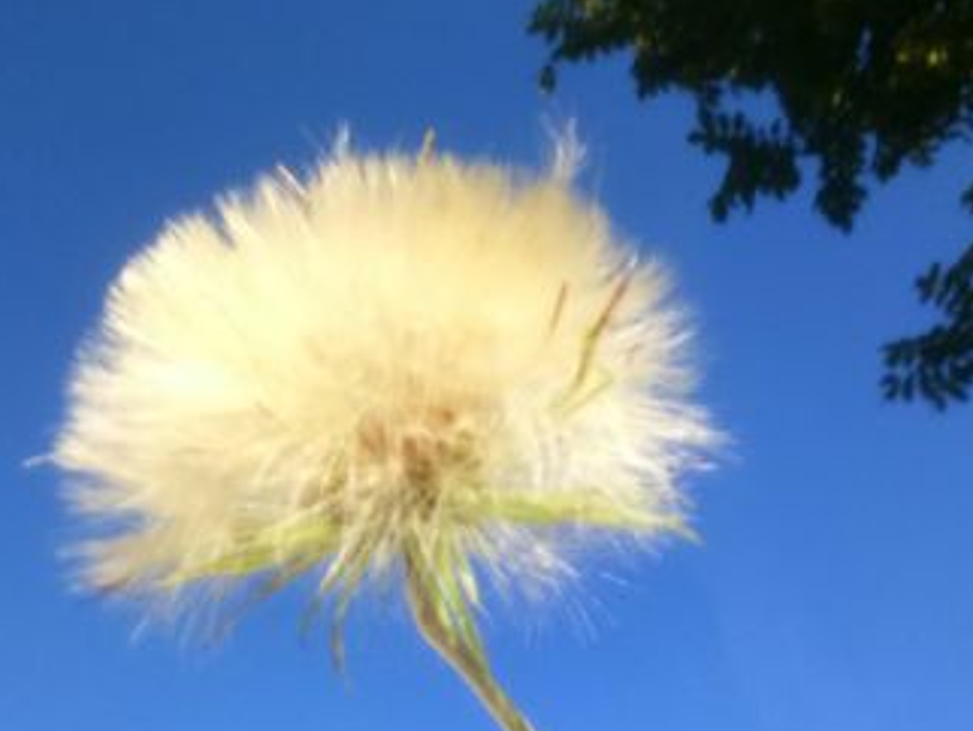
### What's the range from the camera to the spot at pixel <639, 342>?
14.7 centimeters.

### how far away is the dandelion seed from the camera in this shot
13.7 centimeters.

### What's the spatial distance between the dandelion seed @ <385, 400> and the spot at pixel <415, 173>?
1.6 centimeters.

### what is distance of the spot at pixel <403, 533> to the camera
13.4 centimeters.

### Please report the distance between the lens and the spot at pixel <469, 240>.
13.7 centimeters.

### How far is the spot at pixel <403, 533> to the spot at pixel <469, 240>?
1.9 centimeters.

